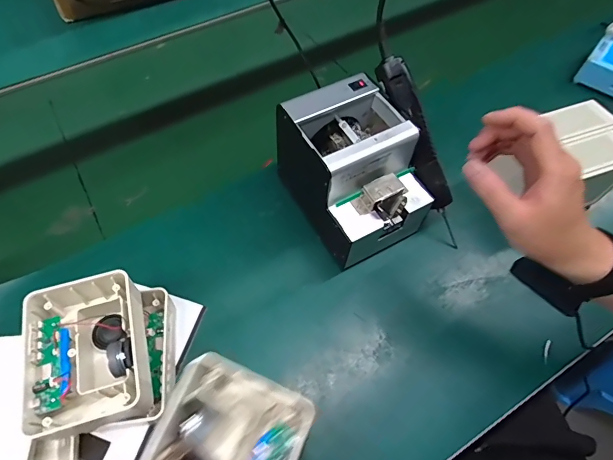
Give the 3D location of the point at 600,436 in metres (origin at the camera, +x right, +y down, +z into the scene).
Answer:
(0.760, 0.535, 1.063)

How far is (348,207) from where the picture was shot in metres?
0.486

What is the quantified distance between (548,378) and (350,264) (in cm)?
26.1

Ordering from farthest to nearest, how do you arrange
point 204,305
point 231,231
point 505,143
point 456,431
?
point 231,231 > point 204,305 > point 456,431 > point 505,143

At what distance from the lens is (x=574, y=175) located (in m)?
0.322

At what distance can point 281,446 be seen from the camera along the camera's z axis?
312mm

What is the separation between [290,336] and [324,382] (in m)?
0.066

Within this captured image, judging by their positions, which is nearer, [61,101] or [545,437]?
[545,437]

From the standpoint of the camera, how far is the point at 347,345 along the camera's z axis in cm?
47.8

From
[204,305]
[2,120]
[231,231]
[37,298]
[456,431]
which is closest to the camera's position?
[37,298]

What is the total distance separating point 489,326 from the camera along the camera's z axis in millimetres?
517

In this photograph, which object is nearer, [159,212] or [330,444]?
[330,444]

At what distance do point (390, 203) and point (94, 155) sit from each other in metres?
0.477

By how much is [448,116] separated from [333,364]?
2.904 ft

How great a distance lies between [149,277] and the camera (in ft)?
1.759

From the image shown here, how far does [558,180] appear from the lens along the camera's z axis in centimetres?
32.2

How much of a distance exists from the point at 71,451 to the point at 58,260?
0.253 meters

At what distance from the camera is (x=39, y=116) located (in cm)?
69.1

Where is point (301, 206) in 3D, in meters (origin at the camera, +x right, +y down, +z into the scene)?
(-0.008, -0.033, 0.558)

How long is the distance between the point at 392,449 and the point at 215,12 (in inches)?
33.51

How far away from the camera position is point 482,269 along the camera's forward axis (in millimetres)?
529

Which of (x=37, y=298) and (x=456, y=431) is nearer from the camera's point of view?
(x=37, y=298)

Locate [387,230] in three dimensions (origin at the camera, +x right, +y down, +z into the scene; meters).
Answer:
(0.098, 0.001, 0.488)
